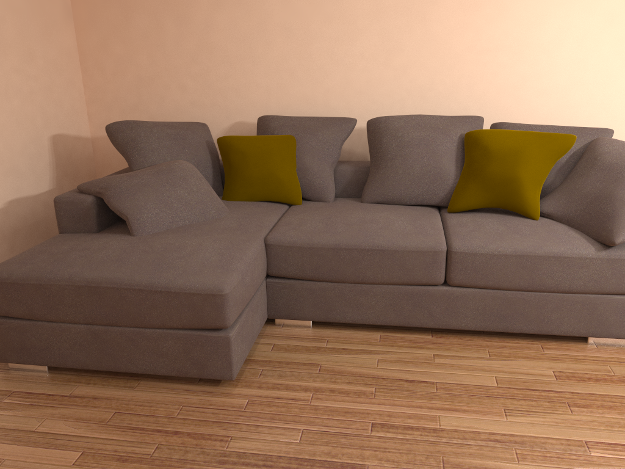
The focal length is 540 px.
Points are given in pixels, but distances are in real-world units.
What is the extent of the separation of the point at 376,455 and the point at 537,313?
128cm

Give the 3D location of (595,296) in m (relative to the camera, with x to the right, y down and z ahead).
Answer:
(1.46, 0.32, 2.80)

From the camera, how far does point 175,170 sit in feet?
10.8

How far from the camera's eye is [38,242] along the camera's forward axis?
12.9 ft

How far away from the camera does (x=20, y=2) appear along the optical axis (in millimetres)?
3674

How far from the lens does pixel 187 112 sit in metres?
4.35

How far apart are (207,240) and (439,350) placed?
4.49 feet

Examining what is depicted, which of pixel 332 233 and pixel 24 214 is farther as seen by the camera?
pixel 24 214

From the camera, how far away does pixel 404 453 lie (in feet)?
7.04

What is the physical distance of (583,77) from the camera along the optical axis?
380cm

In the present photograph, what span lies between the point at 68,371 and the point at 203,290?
0.94 m

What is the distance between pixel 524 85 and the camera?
3876 millimetres

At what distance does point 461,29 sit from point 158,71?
231 cm

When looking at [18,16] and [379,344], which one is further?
[18,16]

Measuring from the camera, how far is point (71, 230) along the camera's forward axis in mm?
3187

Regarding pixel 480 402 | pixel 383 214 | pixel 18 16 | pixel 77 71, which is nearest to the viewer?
pixel 480 402

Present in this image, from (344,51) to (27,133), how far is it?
2330mm

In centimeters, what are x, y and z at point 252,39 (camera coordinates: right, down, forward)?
(-45, -147, 408)

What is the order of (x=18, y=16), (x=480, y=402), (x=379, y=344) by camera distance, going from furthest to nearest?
(x=18, y=16) → (x=379, y=344) → (x=480, y=402)

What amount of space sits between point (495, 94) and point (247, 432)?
2945 mm

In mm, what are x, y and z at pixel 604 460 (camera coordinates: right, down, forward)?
(1124, 871, 2084)

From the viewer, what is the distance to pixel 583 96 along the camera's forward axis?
3.83 m

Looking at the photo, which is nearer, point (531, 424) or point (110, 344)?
point (531, 424)
